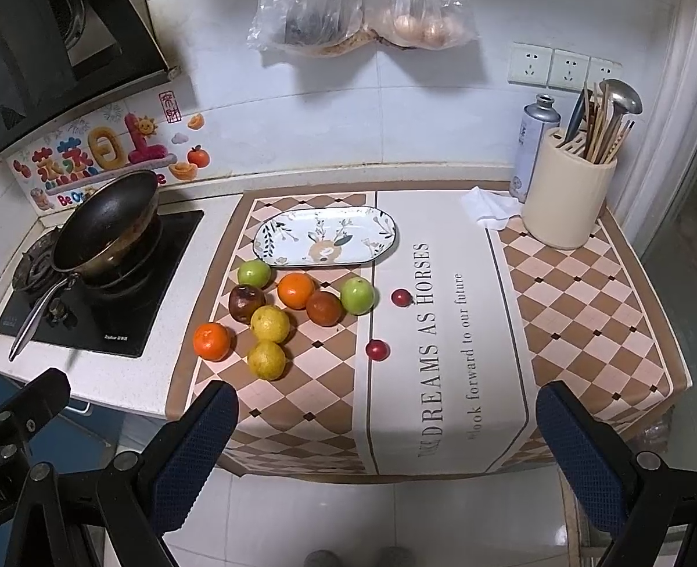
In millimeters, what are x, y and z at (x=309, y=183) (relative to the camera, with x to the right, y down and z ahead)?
(-95, -234, 821)

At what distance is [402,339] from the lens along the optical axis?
1.780ft

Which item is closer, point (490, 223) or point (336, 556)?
point (490, 223)

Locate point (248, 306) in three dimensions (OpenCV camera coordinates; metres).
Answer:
(-0.160, 0.036, 0.558)

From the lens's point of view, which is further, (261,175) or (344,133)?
(261,175)

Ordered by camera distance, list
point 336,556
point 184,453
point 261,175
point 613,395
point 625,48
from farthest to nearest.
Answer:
point 336,556
point 261,175
point 625,48
point 613,395
point 184,453

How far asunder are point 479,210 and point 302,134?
16.29 inches

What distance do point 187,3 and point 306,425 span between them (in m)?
0.779

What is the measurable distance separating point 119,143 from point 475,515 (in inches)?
59.46

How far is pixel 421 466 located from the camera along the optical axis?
0.568 m

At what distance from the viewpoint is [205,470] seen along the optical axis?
0.089 m

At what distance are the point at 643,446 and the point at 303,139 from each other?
128.5cm

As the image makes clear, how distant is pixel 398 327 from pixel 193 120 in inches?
25.00

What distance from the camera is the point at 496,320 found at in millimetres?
539

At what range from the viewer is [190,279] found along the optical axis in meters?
0.681

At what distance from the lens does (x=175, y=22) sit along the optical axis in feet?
1.692

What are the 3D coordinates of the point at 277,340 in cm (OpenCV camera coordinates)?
(-10.7, 8.5, 53.3)

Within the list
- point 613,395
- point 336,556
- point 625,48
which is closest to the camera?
point 613,395

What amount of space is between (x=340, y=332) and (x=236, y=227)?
36.7 cm

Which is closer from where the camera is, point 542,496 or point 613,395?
point 613,395

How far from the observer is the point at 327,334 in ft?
1.849

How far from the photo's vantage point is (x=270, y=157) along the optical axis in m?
0.786

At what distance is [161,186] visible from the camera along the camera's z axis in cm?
85.4
